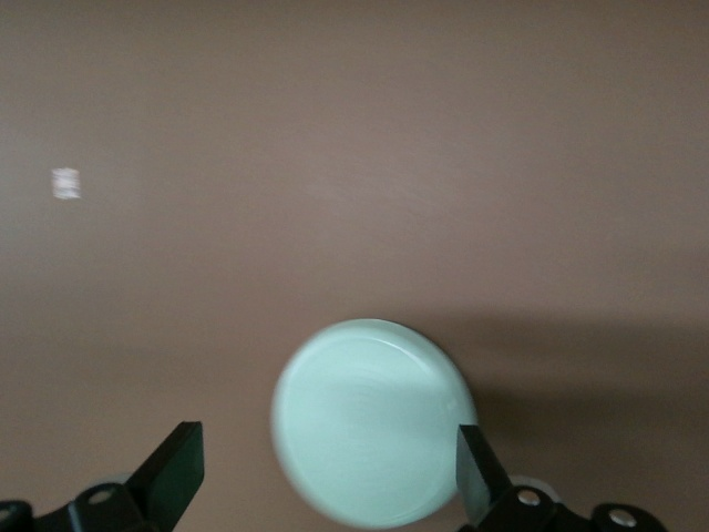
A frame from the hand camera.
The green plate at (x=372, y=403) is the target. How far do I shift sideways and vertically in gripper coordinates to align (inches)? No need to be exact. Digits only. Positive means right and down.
(1, 3)
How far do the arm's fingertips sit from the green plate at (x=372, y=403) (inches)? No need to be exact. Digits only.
9
